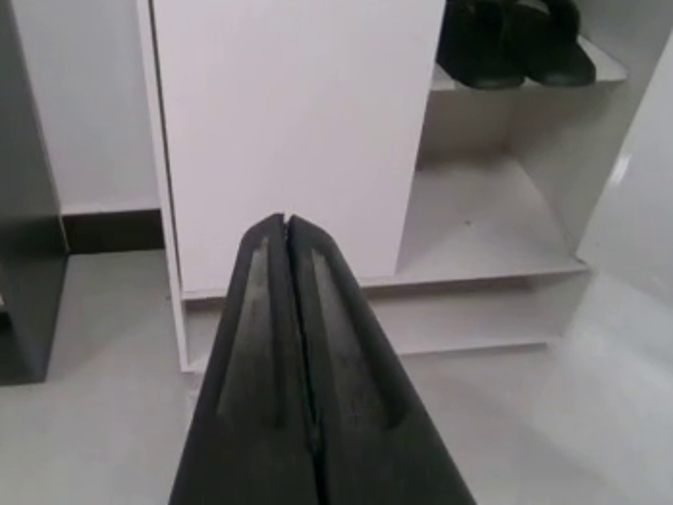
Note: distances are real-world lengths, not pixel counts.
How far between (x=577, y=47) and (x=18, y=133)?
27.06 inches

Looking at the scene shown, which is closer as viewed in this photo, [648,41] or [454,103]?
[648,41]

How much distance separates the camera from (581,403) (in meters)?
0.899

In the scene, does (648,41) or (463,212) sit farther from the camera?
(463,212)

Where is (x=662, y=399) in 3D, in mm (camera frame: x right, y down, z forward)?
(434, 201, 921)

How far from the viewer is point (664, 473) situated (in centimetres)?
83.8

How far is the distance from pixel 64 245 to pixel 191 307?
254mm

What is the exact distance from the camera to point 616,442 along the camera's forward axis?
861 millimetres

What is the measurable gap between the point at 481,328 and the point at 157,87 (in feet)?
1.843

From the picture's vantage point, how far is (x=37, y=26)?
785 mm

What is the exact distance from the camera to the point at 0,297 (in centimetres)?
69.7

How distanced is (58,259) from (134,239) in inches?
5.22

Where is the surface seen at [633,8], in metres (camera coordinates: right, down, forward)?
(0.325, -0.271, 0.761)

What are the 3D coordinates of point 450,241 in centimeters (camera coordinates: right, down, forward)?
(14.8, -1.4, 87.8)

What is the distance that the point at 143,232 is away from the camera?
1019 millimetres

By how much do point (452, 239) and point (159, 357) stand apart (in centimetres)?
43.5

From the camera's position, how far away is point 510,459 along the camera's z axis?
822 mm

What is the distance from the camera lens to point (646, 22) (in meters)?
0.742

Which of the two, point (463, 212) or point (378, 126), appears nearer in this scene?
point (378, 126)

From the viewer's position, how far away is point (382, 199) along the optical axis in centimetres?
75.0

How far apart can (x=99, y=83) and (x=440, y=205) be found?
1.692 ft
